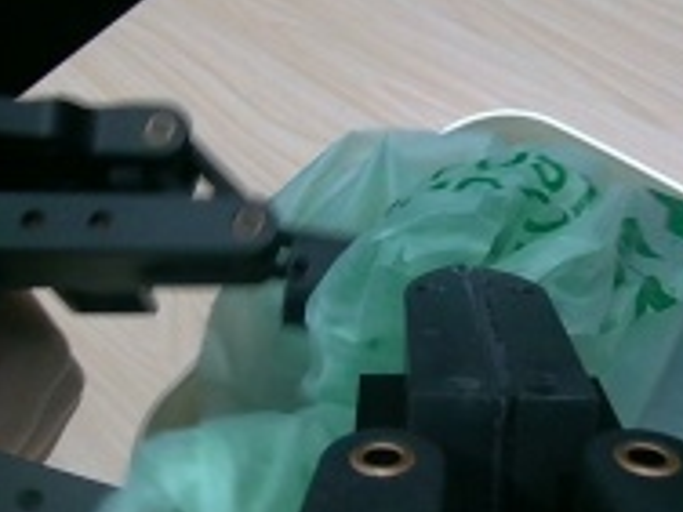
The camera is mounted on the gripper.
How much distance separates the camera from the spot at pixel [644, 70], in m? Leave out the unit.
0.413
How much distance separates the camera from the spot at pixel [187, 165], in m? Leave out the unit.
0.144
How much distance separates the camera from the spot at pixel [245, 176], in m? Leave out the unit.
0.444
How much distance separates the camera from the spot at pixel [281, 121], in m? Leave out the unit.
0.459
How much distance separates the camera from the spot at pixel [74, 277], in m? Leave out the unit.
0.140
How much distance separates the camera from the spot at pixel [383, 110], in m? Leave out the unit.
0.444
